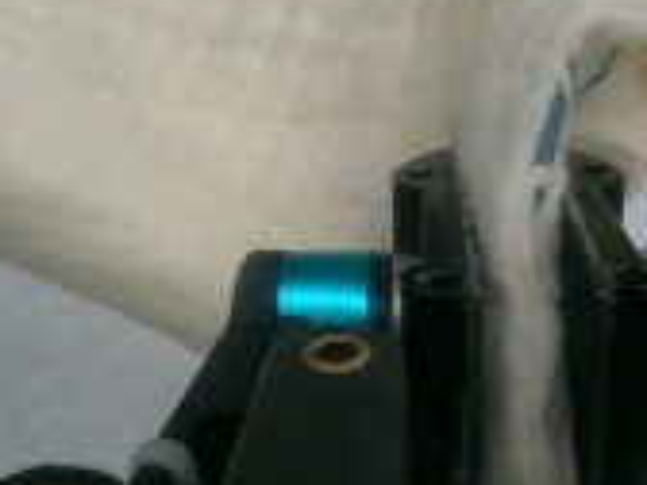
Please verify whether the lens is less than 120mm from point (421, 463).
Yes
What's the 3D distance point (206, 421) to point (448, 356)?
22mm
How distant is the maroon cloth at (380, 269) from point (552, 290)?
Maroon cloth not found
